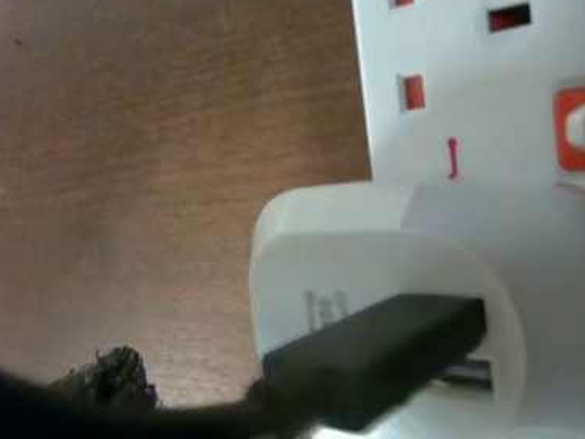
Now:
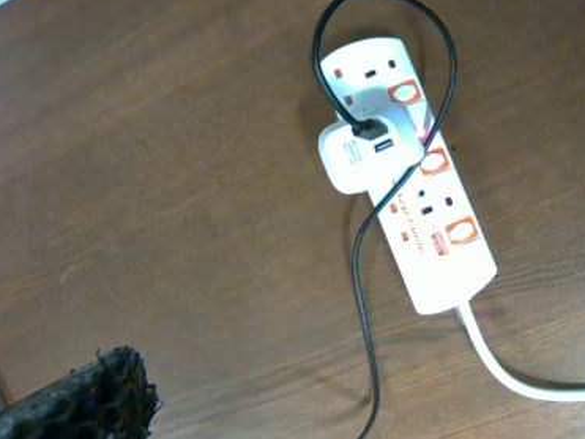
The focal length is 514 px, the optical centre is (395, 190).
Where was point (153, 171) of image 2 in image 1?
[38, 110]
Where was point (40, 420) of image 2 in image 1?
on the gripper
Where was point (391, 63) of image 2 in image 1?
out of view
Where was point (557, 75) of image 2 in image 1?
out of view
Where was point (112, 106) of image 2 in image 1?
out of view
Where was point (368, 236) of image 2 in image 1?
out of view
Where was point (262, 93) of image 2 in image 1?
out of view
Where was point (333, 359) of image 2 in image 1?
out of view
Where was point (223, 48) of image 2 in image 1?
out of view
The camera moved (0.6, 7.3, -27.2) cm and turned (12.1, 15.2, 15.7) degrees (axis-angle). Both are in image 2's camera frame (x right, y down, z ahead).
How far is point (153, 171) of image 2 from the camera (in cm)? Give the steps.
Same point in image 1: (38, 110)
Lens distortion: small
Corrected for the turn = (38, 110) rotated by (-12.1, -15.2, -15.7) degrees = (-217, 363)
Shift in x = -217 - 153 = -370 px
Pixels from centre = -217 - 395 = -612 px
Depth = (focal length × move right - pixels from centre × move ahead) / shift = (514 × 0.6 - (-612) × (-27.2)) / (-370) = (308.4 - 16646.4) / (-370) = -16338 / (-370) = 44.2 cm
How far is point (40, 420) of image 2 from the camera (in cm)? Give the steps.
Same point in image 1: it moves with the camera, so can't triangulate
Depth by eye ≈ 6.8 cm
